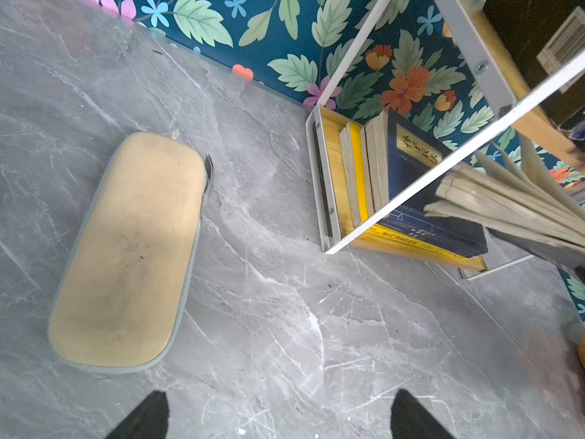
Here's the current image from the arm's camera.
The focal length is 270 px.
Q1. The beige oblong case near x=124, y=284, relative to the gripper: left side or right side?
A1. left

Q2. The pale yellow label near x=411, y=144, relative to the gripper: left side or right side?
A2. right

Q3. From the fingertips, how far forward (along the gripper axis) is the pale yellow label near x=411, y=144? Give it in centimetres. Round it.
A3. 29

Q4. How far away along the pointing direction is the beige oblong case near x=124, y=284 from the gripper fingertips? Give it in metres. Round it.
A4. 0.09

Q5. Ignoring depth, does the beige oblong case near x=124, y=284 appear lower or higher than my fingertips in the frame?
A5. higher

